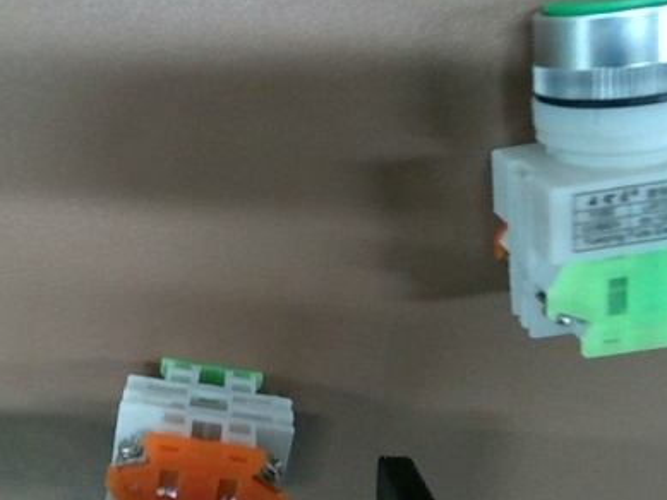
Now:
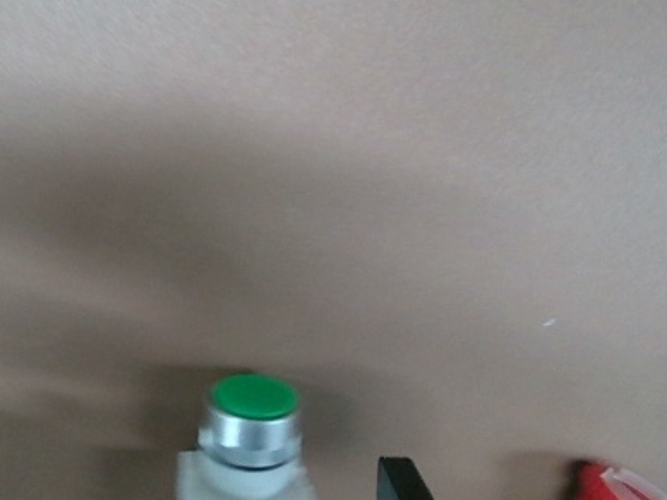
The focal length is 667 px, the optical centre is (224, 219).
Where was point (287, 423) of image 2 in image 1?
out of view
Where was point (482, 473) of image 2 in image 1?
out of view
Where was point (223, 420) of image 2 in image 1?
[576, 32]
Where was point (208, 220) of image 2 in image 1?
out of view
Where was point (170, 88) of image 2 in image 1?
out of view
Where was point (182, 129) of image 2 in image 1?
out of view
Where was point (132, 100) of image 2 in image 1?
out of view
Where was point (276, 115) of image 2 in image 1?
out of view
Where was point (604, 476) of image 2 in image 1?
out of view
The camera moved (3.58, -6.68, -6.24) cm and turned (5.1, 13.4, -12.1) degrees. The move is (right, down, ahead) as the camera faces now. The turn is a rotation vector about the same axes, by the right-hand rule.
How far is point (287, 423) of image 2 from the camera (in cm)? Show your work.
Match in image 1: out of view, so can't triangulate
Estimated depth ≈ 18.7 cm
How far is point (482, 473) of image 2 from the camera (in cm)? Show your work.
Match in image 1: out of view, so can't triangulate
Estimated depth ≈ 22.5 cm
